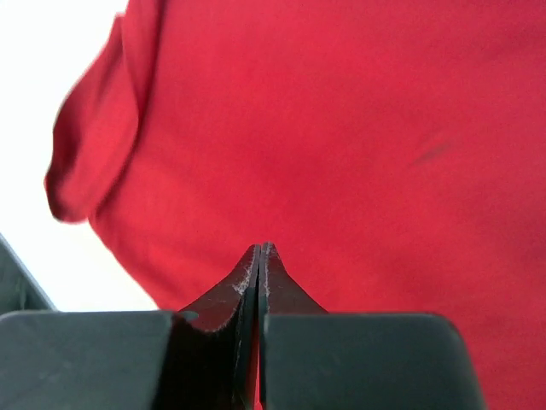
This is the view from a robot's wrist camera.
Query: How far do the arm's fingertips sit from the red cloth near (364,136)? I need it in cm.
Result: 16.1 cm.
